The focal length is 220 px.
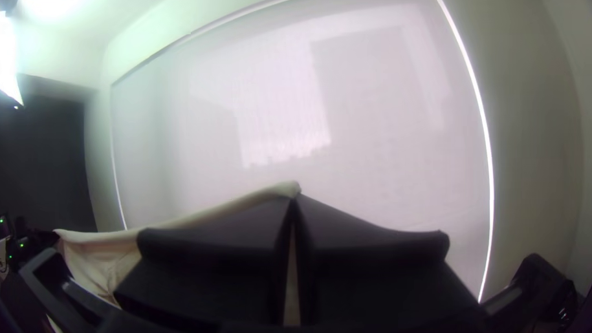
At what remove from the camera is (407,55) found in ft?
2.14

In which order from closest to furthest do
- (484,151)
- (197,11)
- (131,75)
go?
1. (484,151)
2. (197,11)
3. (131,75)

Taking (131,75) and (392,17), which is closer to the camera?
(392,17)

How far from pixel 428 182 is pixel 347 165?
0.30m

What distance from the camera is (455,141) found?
2.111ft

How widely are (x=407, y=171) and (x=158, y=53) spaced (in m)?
1.24

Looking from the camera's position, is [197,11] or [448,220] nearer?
[448,220]

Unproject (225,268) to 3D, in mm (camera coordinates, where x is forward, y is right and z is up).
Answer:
(39, -14, -21)

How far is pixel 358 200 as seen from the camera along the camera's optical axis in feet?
2.41

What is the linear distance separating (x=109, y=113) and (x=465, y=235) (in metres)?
1.94

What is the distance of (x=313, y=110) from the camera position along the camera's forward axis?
74.2 centimetres

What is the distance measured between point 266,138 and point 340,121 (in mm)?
264

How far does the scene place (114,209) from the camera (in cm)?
102.9

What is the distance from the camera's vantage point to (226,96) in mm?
803

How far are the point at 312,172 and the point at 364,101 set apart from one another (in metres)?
0.30

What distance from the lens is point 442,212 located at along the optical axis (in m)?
0.67

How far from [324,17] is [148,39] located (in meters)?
0.95

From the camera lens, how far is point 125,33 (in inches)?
36.26

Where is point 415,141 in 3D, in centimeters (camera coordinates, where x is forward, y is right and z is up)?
(67.8, 40.6, 7.7)

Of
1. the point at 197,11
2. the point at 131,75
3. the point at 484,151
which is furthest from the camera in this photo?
the point at 131,75

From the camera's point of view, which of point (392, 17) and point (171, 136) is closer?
point (392, 17)

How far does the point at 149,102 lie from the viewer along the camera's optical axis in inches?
35.22

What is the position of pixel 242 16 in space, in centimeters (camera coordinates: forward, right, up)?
(76.2, -22.7, 62.6)
